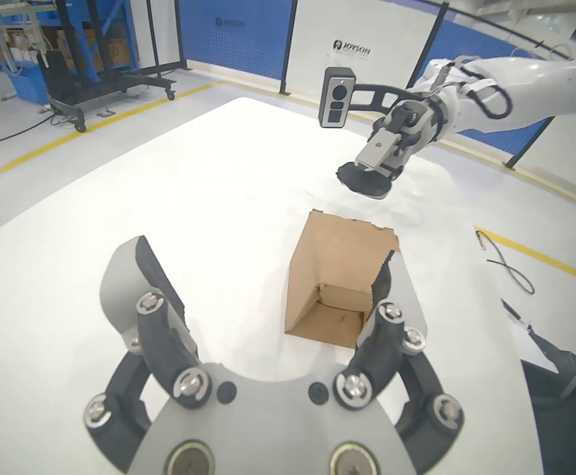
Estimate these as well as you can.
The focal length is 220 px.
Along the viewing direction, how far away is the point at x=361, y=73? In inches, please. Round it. Roughly 91 in
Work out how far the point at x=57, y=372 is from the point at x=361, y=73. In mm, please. Roughly 3149 mm
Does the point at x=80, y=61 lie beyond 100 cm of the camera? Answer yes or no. Yes
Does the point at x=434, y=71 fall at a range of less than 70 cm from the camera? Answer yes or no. Yes
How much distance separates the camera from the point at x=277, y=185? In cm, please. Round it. Roughly 35 cm
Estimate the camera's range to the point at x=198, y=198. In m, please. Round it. Roughly 0.30 m
